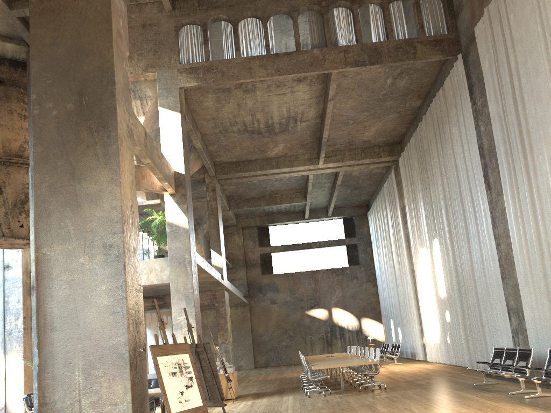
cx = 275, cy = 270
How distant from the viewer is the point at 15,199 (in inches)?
322

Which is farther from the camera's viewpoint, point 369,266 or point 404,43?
point 369,266

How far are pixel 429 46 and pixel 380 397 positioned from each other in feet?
31.9

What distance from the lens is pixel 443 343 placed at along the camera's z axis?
16.9 m

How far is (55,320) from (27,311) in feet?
27.3

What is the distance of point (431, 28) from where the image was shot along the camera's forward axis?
13.7 meters

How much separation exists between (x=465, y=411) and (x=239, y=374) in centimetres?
1733

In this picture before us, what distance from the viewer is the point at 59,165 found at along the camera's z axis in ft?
19.2

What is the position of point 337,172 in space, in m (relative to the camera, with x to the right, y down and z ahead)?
(2.96, -4.68, 22.55)

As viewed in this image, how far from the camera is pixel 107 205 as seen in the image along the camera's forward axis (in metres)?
5.74

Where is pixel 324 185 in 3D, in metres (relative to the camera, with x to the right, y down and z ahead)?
(2.61, -4.49, 25.09)

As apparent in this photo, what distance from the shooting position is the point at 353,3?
1353 cm

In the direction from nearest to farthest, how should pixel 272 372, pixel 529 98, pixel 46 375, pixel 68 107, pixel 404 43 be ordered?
pixel 46 375 < pixel 68 107 < pixel 529 98 < pixel 404 43 < pixel 272 372

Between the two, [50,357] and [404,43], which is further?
[404,43]

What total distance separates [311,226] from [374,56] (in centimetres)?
4559

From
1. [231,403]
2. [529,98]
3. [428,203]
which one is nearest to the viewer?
[529,98]

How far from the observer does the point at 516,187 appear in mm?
10539

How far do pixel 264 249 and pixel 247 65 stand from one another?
666 inches

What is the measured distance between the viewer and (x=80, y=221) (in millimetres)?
5722

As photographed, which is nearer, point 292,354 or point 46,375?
point 46,375

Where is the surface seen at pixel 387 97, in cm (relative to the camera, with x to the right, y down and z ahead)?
(384, -596, 1625)

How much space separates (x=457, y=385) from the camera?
1127 centimetres

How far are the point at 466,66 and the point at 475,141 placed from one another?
2.21 metres
